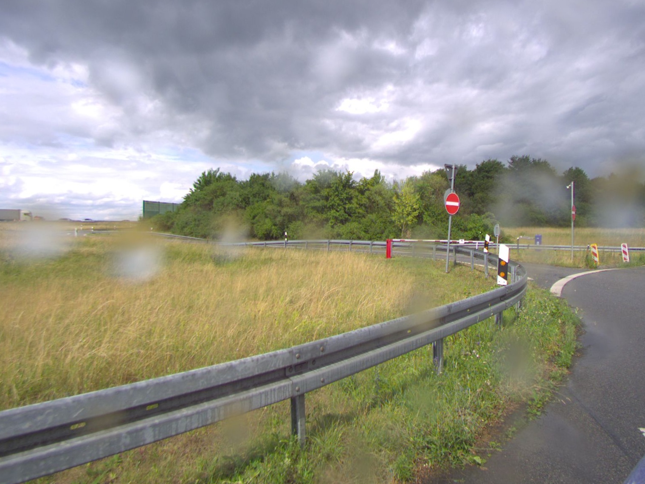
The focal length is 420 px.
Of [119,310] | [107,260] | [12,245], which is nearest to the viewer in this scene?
[119,310]

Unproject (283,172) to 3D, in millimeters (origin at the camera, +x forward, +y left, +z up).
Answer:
(56678, 5131, 9053)

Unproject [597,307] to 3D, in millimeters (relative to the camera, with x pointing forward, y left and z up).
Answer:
(8063, -5325, -1218)

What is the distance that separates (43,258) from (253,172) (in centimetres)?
5084

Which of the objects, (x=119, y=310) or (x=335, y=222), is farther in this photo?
(x=335, y=222)

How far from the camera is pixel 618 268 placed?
16620mm

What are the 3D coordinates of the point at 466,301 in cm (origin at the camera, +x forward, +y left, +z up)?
(951, -326, -129)

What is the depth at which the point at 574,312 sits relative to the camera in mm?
7634

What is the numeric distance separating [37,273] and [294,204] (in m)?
35.4

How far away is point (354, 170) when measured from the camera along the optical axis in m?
49.5

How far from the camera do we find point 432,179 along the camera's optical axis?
49.1 m

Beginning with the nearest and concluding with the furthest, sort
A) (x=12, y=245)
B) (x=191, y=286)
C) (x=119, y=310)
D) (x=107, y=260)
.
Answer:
(x=119, y=310) → (x=191, y=286) → (x=107, y=260) → (x=12, y=245)

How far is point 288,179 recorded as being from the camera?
55.0 metres

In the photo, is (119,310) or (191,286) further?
(191,286)

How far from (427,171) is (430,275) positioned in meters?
37.9

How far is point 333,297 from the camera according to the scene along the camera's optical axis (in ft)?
32.6

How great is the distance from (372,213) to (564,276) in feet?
111

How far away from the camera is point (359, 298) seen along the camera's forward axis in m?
10.4

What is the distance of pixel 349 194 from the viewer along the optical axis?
48.6 m

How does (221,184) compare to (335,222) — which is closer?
(335,222)

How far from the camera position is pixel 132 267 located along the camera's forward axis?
2175cm

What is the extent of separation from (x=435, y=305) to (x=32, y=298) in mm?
7811

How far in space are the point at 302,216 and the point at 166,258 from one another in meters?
27.8
